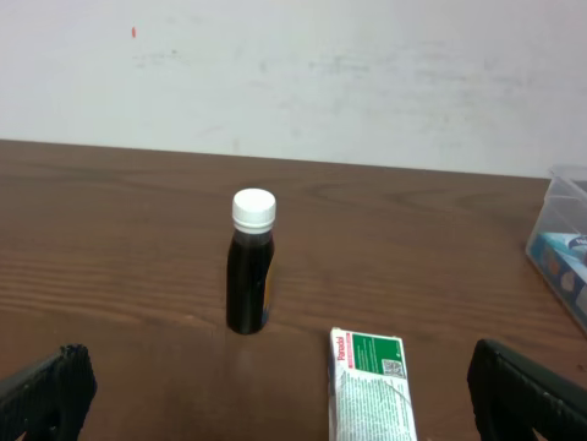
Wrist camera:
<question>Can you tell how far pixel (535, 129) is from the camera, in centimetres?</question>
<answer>60.1 centimetres</answer>
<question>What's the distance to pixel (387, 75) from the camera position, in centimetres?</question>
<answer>55.7 centimetres</answer>
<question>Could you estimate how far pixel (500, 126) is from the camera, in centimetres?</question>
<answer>59.8 centimetres</answer>
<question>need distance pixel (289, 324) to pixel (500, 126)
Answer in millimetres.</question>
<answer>465 millimetres</answer>
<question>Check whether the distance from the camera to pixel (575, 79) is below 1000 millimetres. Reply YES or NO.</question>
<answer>YES</answer>
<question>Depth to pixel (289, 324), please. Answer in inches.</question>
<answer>13.0 inches</answer>
